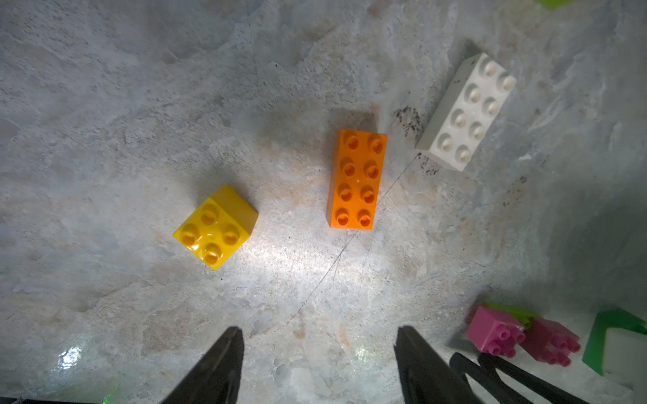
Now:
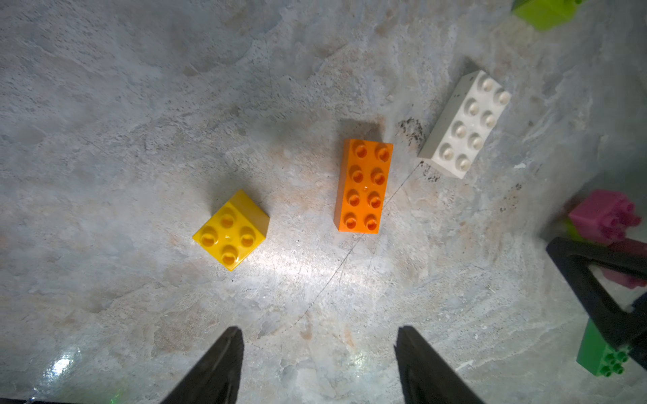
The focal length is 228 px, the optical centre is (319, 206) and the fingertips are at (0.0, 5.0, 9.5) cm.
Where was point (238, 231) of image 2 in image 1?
[221, 229]
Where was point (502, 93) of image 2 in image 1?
[506, 78]
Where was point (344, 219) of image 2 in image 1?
[336, 214]
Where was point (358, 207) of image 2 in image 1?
[350, 202]
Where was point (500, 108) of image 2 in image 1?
[503, 95]
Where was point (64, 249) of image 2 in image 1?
[46, 247]
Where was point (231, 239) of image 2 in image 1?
[213, 237]
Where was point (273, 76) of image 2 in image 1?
[258, 62]
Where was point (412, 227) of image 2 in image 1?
[409, 223]
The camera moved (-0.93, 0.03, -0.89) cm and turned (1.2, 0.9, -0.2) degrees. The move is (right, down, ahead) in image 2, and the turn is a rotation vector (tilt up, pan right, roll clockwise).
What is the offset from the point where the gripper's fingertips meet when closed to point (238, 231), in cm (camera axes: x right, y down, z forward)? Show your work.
In image 1: (221, 229)
Lens distortion: small
Corrected for the turn = (221, 229) rotated by (-1.2, -0.9, 0.2) degrees = (216, 234)
Shift in x = 216 - 238 = -22 px
Pixels from centre = 216 - 319 = -103 px
Depth = (focal length × move right - pixels from centre × move ahead) / shift = (228 × (-0.93) - (-103) × (-0.89)) / (-22) = (-212.04 - 91.67) / (-22) = -303.71 / (-22) = 13.8 cm
Right of the camera = (x - centre x) × depth / focal length = (238 - 319) × 13.8 / 228 = -4.9 cm
Down from the camera = (y - centre y) × depth / focal length = (231 - 206) × 13.8 / 228 = 1.5 cm
Offset = (right, down, depth) - fingertips = (-4.9, 1.5, 13.8) - (0.0, 5.0, 9.5) = (-4.9, -3.5, 4.3) cm
Would the fingertips close on that exact spot? no
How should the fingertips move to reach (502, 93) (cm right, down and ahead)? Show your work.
In image 1: (506, 78)
Lens distortion: small
Corrected for the turn = (506, 78) rotated by (-1.2, -0.9, 0.2) degrees = (498, 86)
Shift in y = 86 - 93 = -7 px, too small to triangulate
Estimated depth ≈ 15.8 cm
Right of the camera ≈ 12.7 cm
Down from the camera ≈ -7.4 cm
Offset = (right, down, depth) - fingertips = (12.7, -7.4, 15.8) - (0.0, 5.0, 9.5) = (12.7, -12.4, 6.3) cm
Would the fingertips close on that exact spot? no
